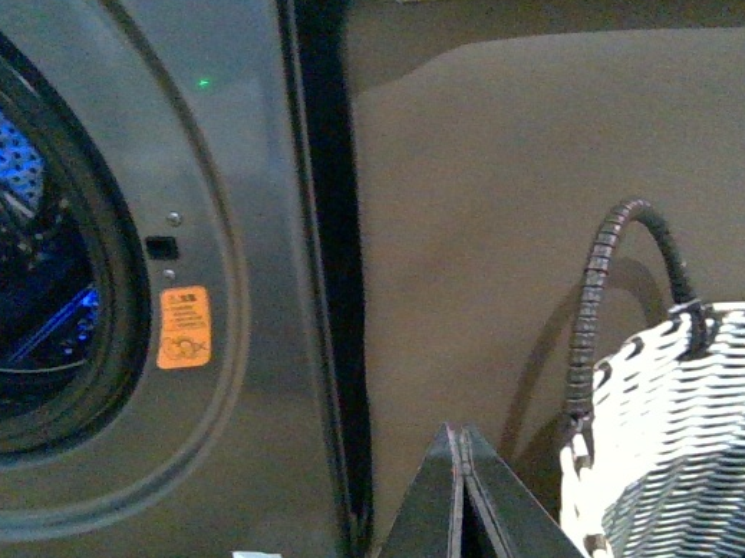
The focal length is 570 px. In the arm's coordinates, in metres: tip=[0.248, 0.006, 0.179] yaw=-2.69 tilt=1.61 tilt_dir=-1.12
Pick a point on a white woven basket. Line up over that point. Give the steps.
White woven basket: pixel (738, 433)
Spot straight below the gripper: (438, 437)
Offset right in the image: about 0.189 m
Offset up in the image: about 0.183 m
Image right, in the arm's axes = (cos(yaw), sin(yaw)) = (cos(-2.69), sin(-2.69)) = (-0.900, -0.436)
Image up, in the arm's axes = (-sin(yaw), cos(yaw)) = (0.436, -0.900)
Move = offset right * image right + offset up * image up = 0.189 * (-0.900, -0.436) + 0.183 * (0.436, -0.900) = (-0.090, -0.247) m
Target = tip + move = (0.248, 0.006) + (-0.090, -0.247) = (0.158, -0.241) m
Distance to move = sqrt((-0.090)^2 + (-0.247)^2) = 0.263 m
Lined up before the move (within 0.02 m)? 0.263 >= 0.02, so no
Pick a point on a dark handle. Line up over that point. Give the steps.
Dark handle: pixel (596, 277)
Spot straight below the gripper: (438, 437)
Offset right in the image: about 0.067 m
Offset up in the image: about 0.118 m
Image right, in the arm's axes = (cos(yaw), sin(yaw)) = (cos(-2.69), sin(-2.69)) = (-0.900, -0.436)
Image up, in the arm's axes = (-sin(yaw), cos(yaw)) = (0.436, -0.900)
Move = offset right * image right + offset up * image up = 0.067 * (-0.900, -0.436) + 0.118 * (0.436, -0.900) = (-0.009, -0.135) m
Target = tip + move = (0.248, 0.006) + (-0.009, -0.135) = (0.239, -0.129) m
Distance to move = sqrt((-0.009)^2 + (-0.135)^2) = 0.135 m
Lined up before the move (within 0.02 m)? 0.135 >= 0.02, so no
